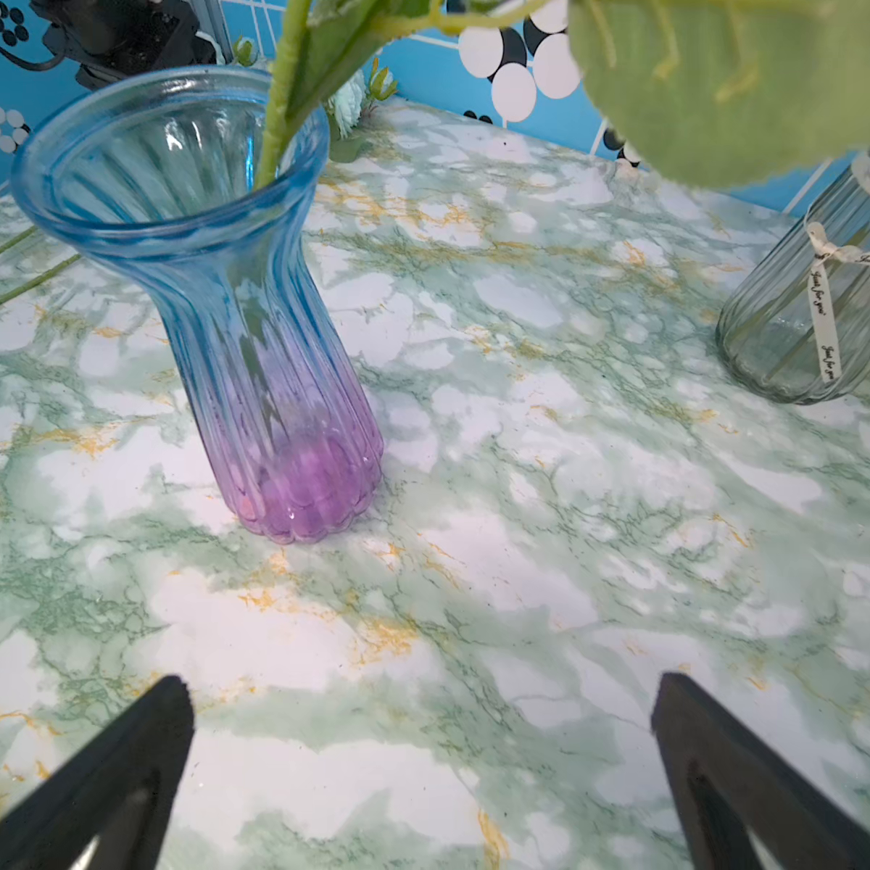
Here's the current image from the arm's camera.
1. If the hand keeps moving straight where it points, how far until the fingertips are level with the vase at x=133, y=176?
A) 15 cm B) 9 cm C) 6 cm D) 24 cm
A) 15 cm
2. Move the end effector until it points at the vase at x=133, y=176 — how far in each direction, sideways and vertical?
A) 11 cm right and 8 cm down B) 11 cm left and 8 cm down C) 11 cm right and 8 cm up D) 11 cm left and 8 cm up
D) 11 cm left and 8 cm up
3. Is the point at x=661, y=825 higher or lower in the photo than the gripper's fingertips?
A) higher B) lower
B) lower
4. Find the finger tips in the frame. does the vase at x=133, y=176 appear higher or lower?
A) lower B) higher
B) higher
